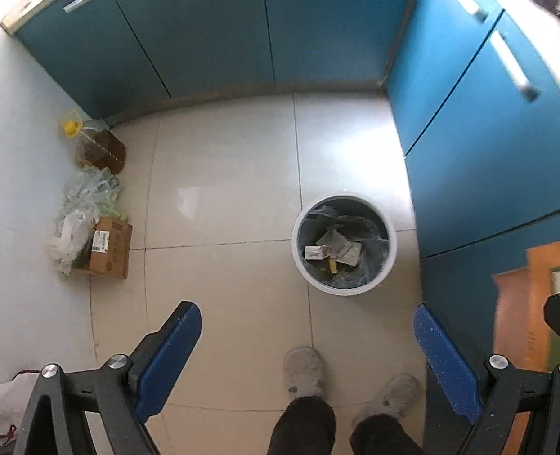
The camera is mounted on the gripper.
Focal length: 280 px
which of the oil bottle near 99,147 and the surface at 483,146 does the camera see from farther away The oil bottle near 99,147
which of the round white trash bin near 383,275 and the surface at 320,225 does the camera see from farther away The surface at 320,225
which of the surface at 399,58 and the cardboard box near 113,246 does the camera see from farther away The cardboard box near 113,246
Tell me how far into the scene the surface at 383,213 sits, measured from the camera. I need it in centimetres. Approx. 63.2 cm
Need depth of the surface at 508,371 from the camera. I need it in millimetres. Approx. 55 mm
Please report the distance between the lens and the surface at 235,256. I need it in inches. Approx. 36.2 in
